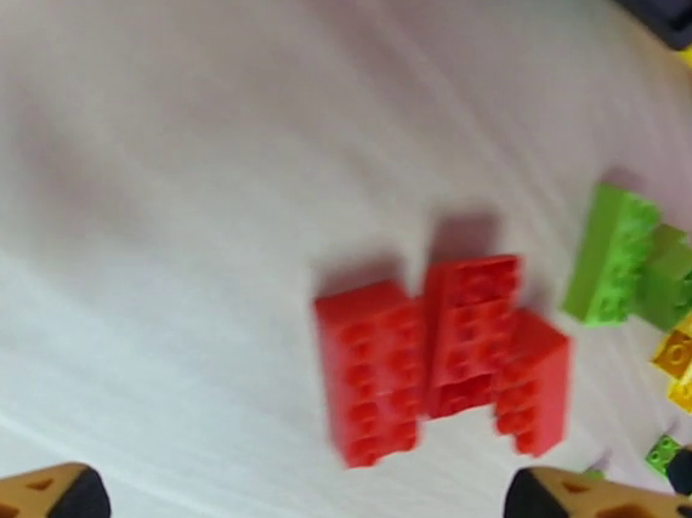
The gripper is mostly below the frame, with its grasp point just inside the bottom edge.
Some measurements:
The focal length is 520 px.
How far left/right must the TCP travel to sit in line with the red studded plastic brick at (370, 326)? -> 19 millimetres to the right, approximately.
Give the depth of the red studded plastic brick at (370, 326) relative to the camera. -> Roughly 158 millimetres.
